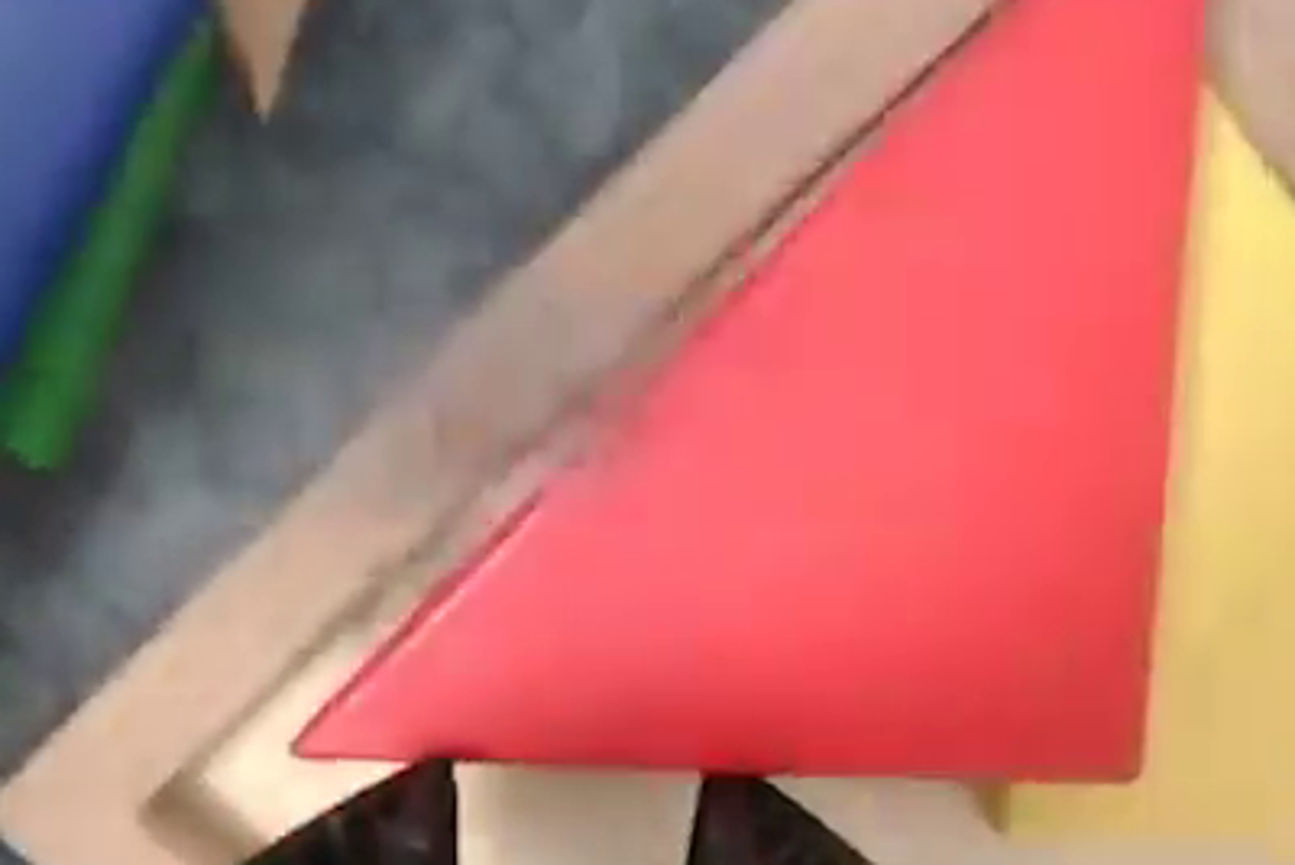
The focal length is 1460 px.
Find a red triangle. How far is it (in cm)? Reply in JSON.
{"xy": [862, 542], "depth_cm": 11.4}
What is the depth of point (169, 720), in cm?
12.3
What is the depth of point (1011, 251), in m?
0.108
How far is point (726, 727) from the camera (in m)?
0.118
